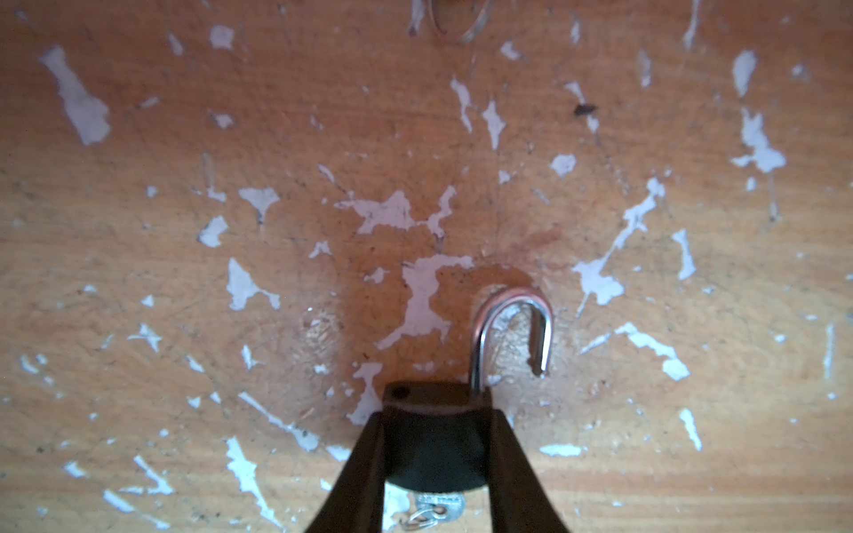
Query: Needed: the hand-frame displacement taking the fingertips to the key at [436, 506].
Result: The move that takes the tool tip to the key at [436, 506], in its own frame, is 0.2 centimeters to the right, 3.4 centimeters down and 0.4 centimeters back.
Query: What depth does the camera see the padlock at [433, 461] at?
Result: From where the picture was taken, the padlock at [433, 461] is about 8.4 centimeters away.
